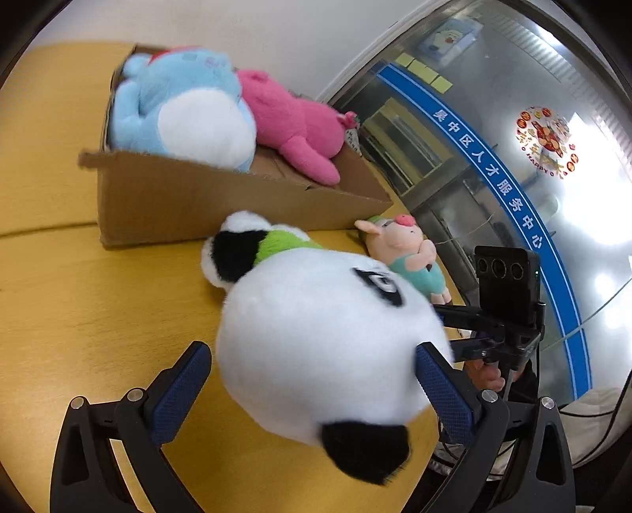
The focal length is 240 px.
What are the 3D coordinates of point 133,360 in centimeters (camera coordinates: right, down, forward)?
(-11.3, 5.6, 11.5)

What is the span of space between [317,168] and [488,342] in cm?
36.7

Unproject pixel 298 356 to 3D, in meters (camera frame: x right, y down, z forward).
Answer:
(-0.006, 0.036, 0.100)

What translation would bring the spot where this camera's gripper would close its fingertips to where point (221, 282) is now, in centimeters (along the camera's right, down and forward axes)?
(-6.9, -2.7, 4.5)

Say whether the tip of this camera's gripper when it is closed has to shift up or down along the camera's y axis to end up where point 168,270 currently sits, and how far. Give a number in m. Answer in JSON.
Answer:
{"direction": "up", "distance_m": 0.036}

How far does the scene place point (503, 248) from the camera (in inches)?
7.95

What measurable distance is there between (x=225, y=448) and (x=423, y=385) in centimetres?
13.2

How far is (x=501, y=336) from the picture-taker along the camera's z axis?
15.1 cm

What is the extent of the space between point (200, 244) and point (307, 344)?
15.6 centimetres

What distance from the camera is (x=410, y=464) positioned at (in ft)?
0.692

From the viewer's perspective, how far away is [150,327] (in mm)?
135

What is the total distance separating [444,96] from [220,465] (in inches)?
48.94

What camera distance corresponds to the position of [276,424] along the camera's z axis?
0.106 meters

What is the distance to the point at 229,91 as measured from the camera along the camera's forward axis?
0.560 ft

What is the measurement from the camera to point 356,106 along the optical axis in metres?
1.004

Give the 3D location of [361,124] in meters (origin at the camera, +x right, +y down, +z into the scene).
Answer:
(0.237, -0.720, 1.009)

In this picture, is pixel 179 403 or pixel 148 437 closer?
pixel 148 437

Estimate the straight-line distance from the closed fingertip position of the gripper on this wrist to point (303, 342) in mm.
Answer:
30

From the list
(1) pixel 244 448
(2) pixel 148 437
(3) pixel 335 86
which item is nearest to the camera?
(2) pixel 148 437

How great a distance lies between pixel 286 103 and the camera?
1.019ft

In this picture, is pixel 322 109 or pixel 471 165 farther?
pixel 471 165

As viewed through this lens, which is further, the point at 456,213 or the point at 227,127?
the point at 456,213

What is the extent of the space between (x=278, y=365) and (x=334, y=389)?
2.7 cm

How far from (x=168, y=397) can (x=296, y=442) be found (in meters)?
0.135

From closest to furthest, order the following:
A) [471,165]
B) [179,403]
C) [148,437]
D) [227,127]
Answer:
[148,437] < [179,403] < [227,127] < [471,165]

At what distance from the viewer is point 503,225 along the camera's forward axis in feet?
2.311

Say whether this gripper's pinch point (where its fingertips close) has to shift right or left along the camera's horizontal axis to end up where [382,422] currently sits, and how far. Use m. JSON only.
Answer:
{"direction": "right", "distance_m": 0.033}
